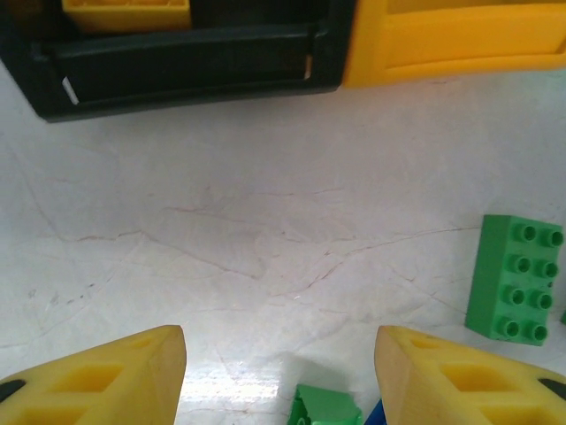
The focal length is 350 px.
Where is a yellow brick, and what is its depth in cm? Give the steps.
Position in the image: (128, 13)
Opposite edges: (68, 16), (190, 16)
Size in the image = 190 − 68 = 122 px
Actual size ≈ 4.7 cm
Distance = focal length × actual size ÷ size in the image = 350 × 4.7 ÷ 122 = 13.5 cm
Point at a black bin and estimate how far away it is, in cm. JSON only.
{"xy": [177, 62], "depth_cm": 12.7}
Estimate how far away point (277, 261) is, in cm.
17.4
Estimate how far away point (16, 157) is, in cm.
15.5
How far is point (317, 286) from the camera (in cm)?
17.8
